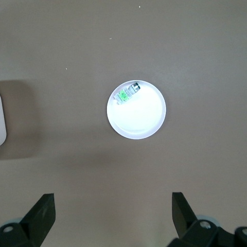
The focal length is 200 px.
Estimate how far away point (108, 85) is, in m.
0.633
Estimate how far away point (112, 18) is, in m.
0.609
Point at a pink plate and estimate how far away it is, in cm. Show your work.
Pixel: (140, 123)
Endpoints: (115, 89), (157, 130)
Apparent span = √((157 - 115)² + (130 - 89)²) = 59 px
True span ≈ 18.4 cm
Depth = focal length · true span / apparent span = 200 · 18.4 / 59 = 62.4 cm
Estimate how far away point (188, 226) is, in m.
0.113
